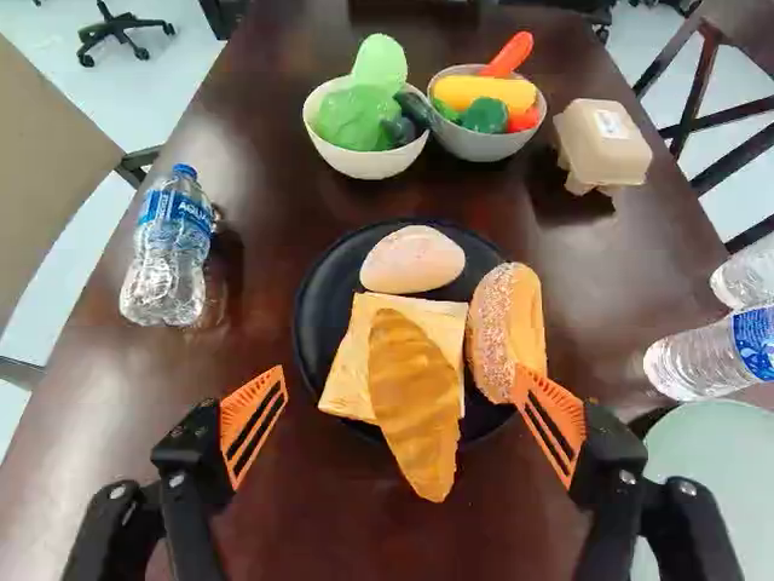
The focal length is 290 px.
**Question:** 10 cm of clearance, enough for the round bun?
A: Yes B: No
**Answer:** A

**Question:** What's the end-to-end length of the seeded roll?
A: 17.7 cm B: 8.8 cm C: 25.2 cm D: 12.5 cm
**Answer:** D

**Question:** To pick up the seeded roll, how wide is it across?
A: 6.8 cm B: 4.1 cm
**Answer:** A

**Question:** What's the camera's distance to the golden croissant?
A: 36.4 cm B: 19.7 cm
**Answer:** B

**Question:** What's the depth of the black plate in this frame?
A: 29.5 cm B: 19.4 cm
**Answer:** A

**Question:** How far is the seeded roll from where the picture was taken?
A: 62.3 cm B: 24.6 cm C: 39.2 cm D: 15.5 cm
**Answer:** B

